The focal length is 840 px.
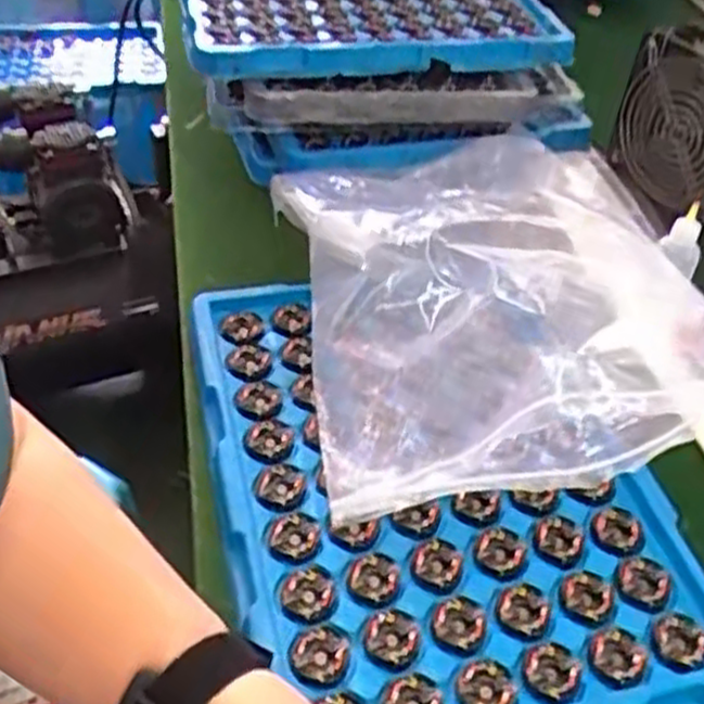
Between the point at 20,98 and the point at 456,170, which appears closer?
the point at 456,170

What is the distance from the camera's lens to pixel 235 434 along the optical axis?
22.11 inches

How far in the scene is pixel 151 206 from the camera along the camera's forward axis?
1397mm

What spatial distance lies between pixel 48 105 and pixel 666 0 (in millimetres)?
1030

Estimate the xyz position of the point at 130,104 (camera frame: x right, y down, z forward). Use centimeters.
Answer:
(-38.7, -43.2, 144.9)

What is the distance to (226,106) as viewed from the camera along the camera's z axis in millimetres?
798

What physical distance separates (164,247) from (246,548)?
3.172 feet

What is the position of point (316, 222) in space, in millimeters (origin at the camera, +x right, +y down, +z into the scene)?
(-28, -101, 655)

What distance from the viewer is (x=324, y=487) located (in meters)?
0.54

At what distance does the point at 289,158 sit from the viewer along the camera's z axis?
0.77m

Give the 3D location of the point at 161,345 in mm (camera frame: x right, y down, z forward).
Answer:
(-345, -12, 1515)

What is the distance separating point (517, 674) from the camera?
18.06 inches

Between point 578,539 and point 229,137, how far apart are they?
521 mm

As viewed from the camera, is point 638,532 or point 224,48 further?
point 224,48

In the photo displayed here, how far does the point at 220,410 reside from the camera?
57.8 centimetres

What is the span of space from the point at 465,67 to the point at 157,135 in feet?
2.23

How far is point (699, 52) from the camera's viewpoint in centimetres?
78.3

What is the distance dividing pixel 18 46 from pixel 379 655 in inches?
56.25

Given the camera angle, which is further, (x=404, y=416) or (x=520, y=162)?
(x=520, y=162)

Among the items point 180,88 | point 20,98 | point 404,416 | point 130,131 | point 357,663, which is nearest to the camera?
point 357,663

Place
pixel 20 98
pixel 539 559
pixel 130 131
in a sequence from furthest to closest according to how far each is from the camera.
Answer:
pixel 130 131
pixel 20 98
pixel 539 559

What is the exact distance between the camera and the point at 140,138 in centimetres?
141.3

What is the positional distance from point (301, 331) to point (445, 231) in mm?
133
